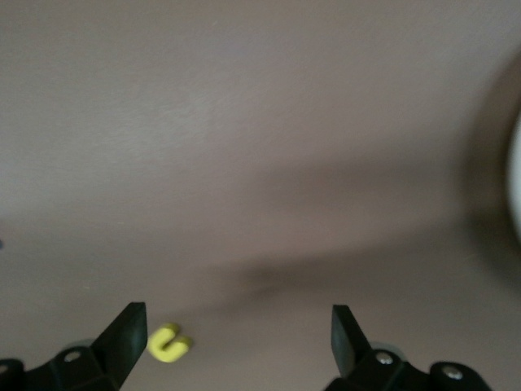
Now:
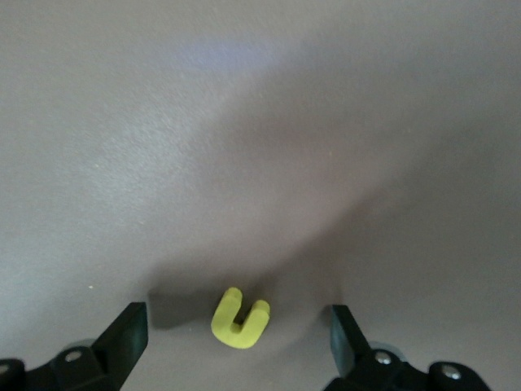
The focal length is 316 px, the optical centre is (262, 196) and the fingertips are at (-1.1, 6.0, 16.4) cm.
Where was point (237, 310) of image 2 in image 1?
[166, 338]
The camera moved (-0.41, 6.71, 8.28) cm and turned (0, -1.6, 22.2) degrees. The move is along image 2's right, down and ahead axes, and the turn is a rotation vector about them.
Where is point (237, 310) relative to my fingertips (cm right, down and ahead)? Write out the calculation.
Match in image 1: (166, 338)
Lens distortion: small
Without the rotation = (166, 338) rotated by (0, 1.6, -22.2) degrees = (236, 361)
Disparity in y = 361 − 310 = 51 px
Pixels from centre = 361 − 196 = 165 px
Depth = (focal length × move down − pixels from centre × move ahead) ÷ disparity = (316 × 6.71 − 165 × 8.28) ÷ 51 = (2120.36 − 1366.2) ÷ 51 = 754.16 ÷ 51 = 14.8 cm
Right of the camera = (x − centre x) × depth ÷ focal length = (237 − 262) × 14.8 ÷ 316 = -1.2 cm
Down from the camera = (y − centre y) × depth ÷ focal length = (310 − 196) × 14.8 ÷ 316 = 5.3 cm
From the fingertips = (right, down, depth) − fingertips = (-1.2, 5.3, 14.8) − (-1.1, 6.0, 16.4) = (-0.1, -0.7, -1.6) cm
Between the fingers? yes
